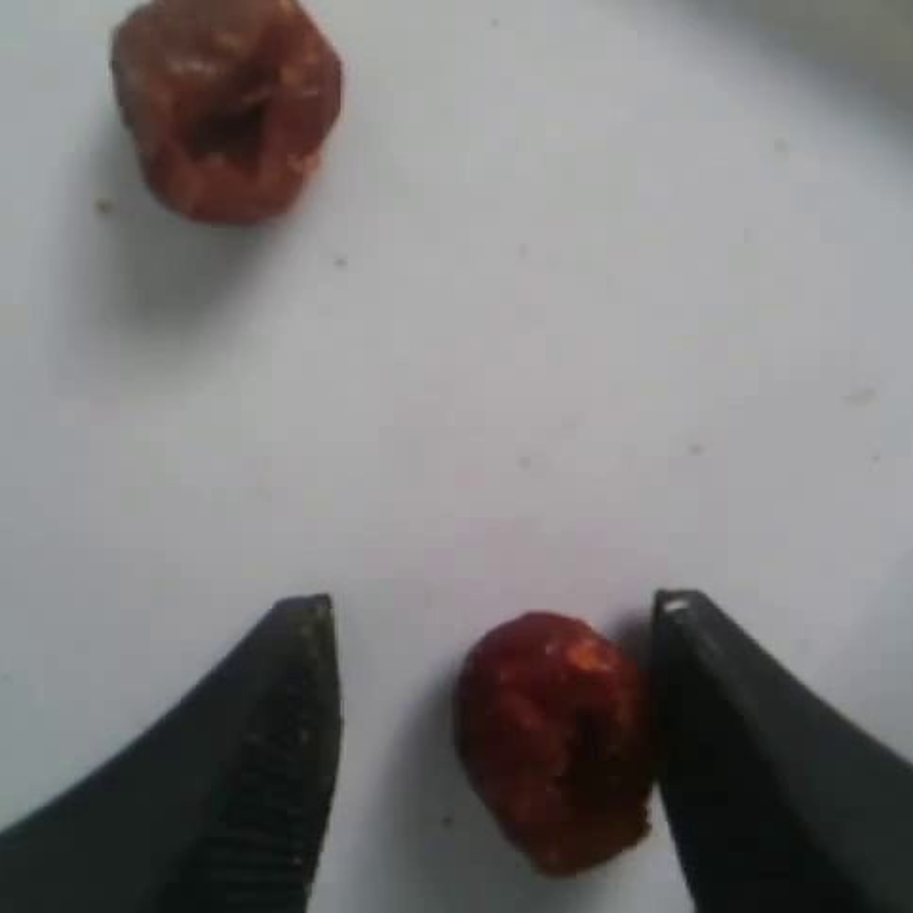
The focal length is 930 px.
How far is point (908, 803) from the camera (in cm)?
7.1
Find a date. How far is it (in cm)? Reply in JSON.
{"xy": [556, 738], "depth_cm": 10.7}
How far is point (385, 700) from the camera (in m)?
0.13
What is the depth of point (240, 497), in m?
0.12
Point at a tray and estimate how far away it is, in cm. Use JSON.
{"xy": [638, 286], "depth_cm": 11.7}
